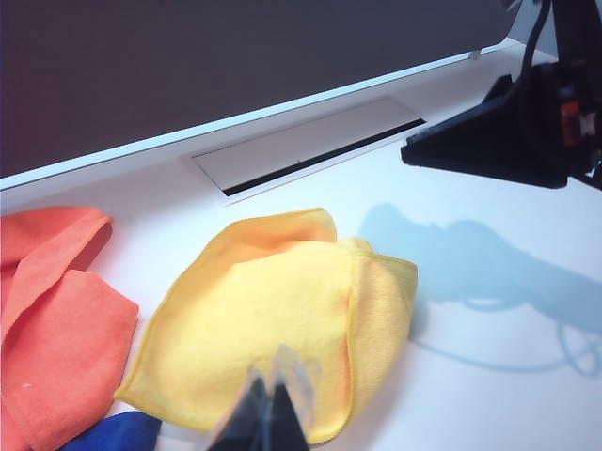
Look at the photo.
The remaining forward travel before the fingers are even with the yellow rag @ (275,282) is 8 inches.
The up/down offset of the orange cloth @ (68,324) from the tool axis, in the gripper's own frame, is 6 inches down.
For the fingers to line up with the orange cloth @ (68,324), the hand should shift 7 inches left.
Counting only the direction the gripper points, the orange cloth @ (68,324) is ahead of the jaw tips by 8 inches.
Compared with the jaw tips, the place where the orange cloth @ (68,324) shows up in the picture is higher.
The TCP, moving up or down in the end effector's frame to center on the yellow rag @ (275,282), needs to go 5 inches down.
